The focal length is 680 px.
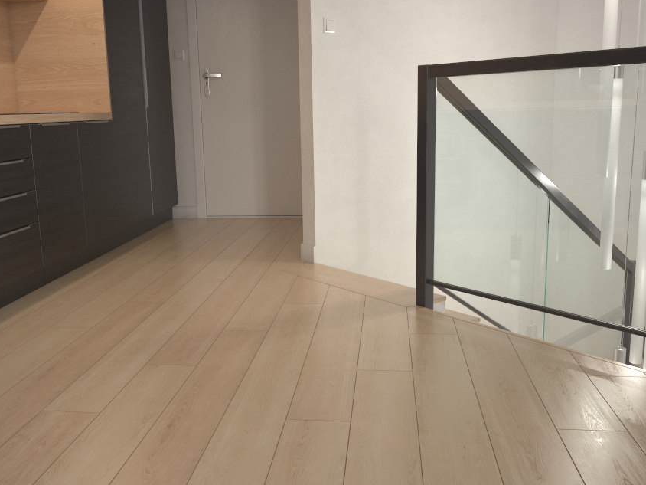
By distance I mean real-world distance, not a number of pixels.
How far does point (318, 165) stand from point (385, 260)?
789mm

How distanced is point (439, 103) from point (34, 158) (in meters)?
1.90

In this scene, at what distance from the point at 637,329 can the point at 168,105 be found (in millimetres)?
3898

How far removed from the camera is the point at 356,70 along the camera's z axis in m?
3.76

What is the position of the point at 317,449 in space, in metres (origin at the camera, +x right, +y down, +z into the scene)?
(-0.01, 0.52, 1.72)

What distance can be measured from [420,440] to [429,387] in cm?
34

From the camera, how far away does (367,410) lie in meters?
1.93

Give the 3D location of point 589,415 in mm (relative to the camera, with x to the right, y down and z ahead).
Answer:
(729, 473, 1890)

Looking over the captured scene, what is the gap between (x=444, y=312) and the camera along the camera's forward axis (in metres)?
3.08

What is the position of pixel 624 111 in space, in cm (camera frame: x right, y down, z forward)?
(94, -41, 216)

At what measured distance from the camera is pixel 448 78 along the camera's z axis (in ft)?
8.76

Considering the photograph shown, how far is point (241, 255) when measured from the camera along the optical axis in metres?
4.00

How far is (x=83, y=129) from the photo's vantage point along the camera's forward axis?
12.1 ft

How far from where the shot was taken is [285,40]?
16.7 feet

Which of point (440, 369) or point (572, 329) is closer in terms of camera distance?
point (440, 369)

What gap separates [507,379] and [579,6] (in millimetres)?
3653

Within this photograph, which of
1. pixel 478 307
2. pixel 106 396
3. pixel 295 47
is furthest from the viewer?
pixel 295 47

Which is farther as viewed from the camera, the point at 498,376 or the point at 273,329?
the point at 273,329

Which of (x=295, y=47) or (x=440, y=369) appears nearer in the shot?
(x=440, y=369)

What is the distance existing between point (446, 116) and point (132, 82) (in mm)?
2522

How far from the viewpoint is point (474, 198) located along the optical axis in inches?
104

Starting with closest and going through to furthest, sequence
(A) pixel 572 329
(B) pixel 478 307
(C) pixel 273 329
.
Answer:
(C) pixel 273 329
(B) pixel 478 307
(A) pixel 572 329

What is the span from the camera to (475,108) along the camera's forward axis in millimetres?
2590
